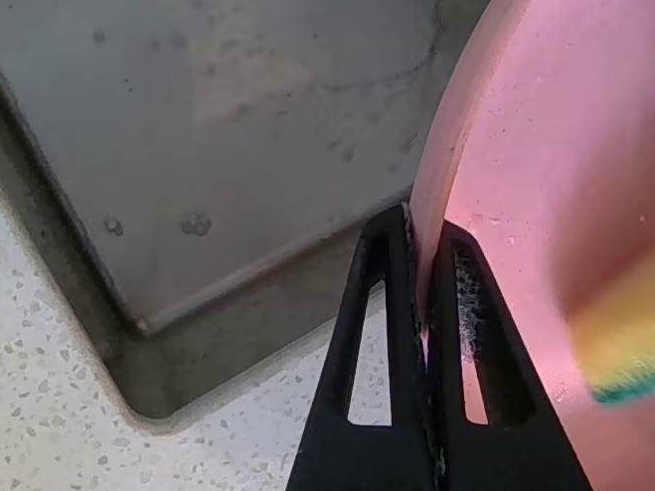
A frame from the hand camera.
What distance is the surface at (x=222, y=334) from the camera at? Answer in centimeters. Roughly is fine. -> 45 centimeters.
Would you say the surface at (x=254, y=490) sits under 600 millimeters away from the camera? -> Yes.
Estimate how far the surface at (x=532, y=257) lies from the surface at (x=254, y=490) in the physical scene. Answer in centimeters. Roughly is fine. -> 17 centimeters.
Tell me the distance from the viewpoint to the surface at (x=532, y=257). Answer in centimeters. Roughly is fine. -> 17 centimeters.
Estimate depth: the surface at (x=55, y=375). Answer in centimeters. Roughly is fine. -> 25 centimeters.
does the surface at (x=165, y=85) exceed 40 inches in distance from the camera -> No.
